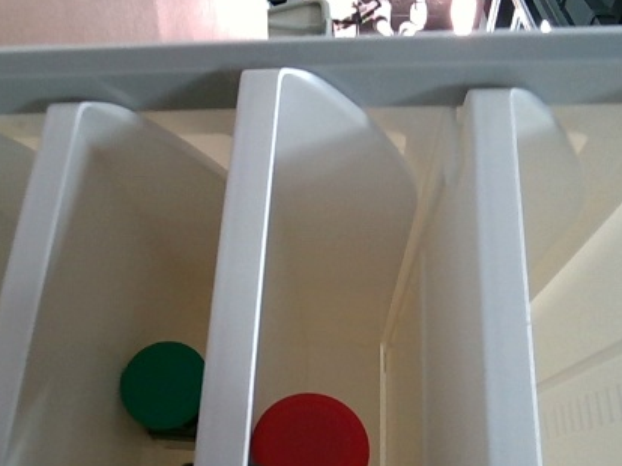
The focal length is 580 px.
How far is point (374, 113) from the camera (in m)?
0.192
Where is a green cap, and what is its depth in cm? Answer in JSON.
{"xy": [164, 385], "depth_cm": 24.4}
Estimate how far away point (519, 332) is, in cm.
14.4
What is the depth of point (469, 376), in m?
0.154
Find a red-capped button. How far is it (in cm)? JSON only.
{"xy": [310, 448], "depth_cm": 19.6}
